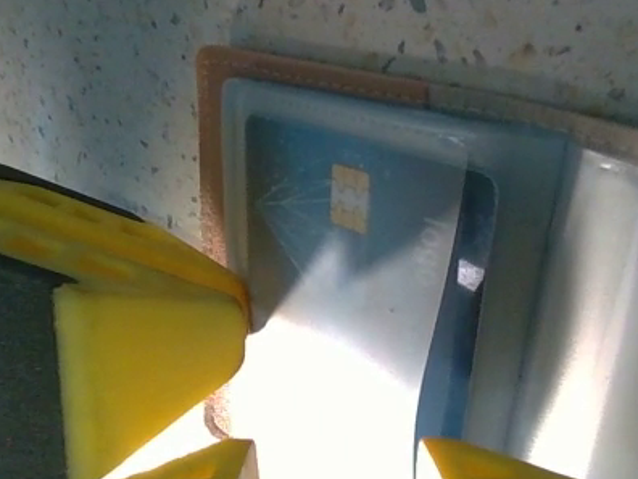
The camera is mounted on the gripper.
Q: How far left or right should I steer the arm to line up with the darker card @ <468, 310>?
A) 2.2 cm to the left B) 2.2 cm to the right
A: B
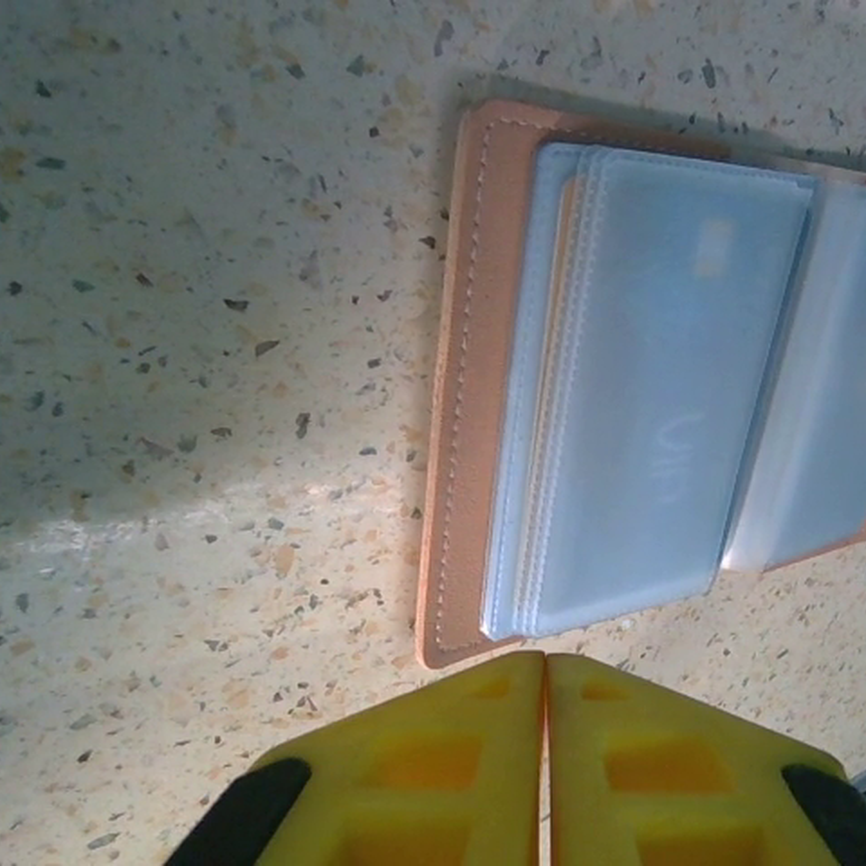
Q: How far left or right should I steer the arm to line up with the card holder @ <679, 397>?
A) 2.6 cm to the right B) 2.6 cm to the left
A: A
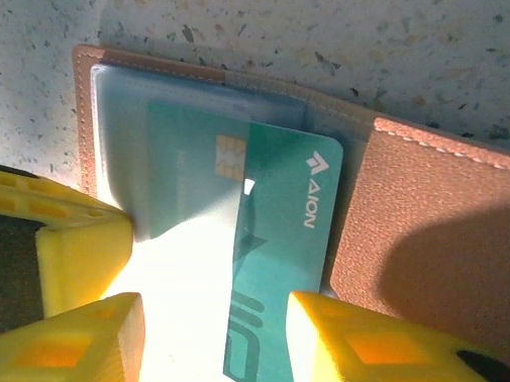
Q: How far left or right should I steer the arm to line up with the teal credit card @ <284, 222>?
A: 1.6 cm to the right
